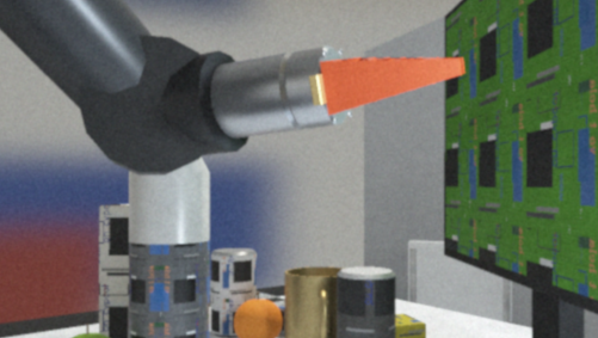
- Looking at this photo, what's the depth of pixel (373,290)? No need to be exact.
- It's about 23 in away.
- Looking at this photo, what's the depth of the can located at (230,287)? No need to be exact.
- It's about 32 in away.
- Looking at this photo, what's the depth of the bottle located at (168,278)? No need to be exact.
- It's about 24 in away.
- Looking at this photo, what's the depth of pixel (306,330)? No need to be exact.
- It's about 26 in away.
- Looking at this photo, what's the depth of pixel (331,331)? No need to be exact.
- It's about 26 in away.
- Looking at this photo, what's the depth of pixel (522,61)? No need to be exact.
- It's about 22 in away.
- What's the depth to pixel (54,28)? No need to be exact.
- It's roughly 14 in from the lens.
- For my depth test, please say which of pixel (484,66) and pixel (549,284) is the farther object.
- It's pixel (484,66).
